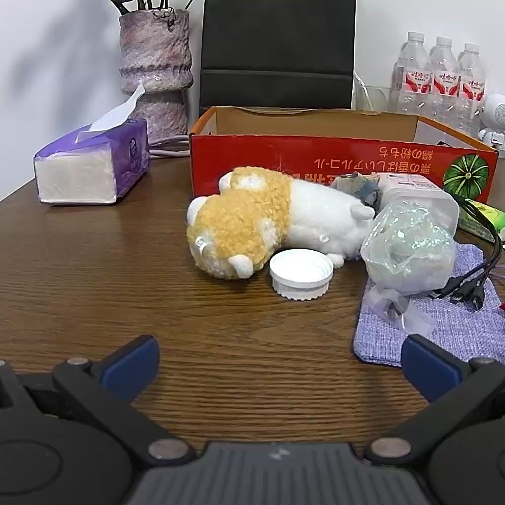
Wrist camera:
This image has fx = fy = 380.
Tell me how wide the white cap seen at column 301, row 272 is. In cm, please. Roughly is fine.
~4 centimeters

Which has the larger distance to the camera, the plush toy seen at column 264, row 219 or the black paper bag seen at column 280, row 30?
the black paper bag

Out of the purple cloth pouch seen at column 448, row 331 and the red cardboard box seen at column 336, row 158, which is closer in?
the purple cloth pouch

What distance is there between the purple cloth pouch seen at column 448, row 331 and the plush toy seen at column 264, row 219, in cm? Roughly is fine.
~14 centimeters

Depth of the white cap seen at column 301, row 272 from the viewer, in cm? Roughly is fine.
~24 centimeters

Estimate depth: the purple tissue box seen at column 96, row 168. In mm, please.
~358 millimeters

